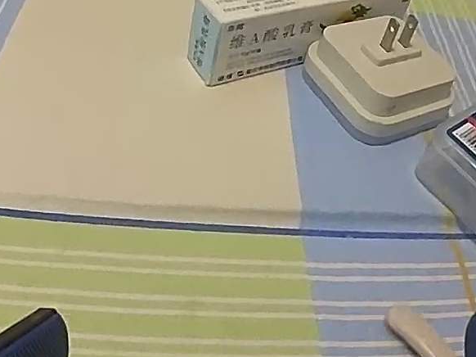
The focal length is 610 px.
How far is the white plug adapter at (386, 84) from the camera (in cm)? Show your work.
True span ≈ 6.6 cm
Opposite edges: (342, 23), (420, 131)
Apparent span = sqrt((420 - 342)^2 + (131 - 23)^2) = 133 px
Distance from the camera = focal length * true span / apparent span = 610 * 6.6 / 133 = 30.3 cm
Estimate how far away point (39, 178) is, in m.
0.235
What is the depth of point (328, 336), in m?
0.217
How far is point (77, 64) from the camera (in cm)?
28.4
